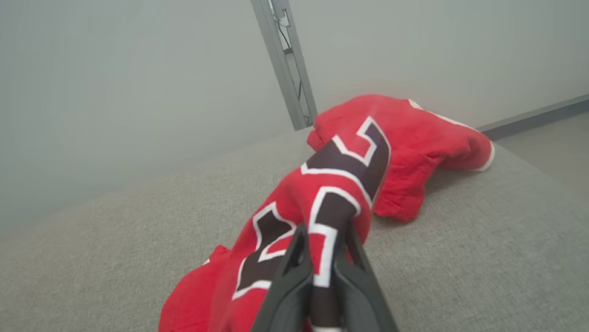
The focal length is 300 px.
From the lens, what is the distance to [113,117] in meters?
0.715

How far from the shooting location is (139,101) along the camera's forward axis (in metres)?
0.704

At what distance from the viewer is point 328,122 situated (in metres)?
0.307

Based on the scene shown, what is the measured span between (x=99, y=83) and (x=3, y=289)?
1.577ft

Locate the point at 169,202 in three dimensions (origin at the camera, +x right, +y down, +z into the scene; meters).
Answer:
(-0.143, 0.043, 0.357)

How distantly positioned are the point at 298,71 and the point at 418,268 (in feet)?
1.986

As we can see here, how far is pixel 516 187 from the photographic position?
0.766ft

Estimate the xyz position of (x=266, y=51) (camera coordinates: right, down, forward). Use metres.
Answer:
(-0.061, -0.254, 0.684)

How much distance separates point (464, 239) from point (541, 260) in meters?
0.048

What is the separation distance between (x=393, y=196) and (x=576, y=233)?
0.127 metres

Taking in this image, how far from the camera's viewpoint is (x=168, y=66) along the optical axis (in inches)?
26.51

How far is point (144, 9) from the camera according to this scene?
61.4 cm

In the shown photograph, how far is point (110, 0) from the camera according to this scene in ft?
1.961

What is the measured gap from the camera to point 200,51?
0.667 metres

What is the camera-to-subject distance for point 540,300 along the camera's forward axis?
0.162m

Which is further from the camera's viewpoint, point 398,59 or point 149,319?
point 398,59

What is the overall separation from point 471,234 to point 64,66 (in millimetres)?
784

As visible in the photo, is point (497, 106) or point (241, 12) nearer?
point (241, 12)

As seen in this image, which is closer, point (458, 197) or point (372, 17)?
point (458, 197)

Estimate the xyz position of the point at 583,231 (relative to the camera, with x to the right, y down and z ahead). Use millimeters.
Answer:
(200, 45, 185)

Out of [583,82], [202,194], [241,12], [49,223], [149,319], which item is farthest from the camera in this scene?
[583,82]

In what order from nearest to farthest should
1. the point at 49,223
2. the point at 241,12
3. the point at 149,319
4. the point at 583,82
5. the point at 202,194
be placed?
the point at 149,319 → the point at 202,194 → the point at 49,223 → the point at 241,12 → the point at 583,82

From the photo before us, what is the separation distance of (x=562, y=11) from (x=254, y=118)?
812 millimetres
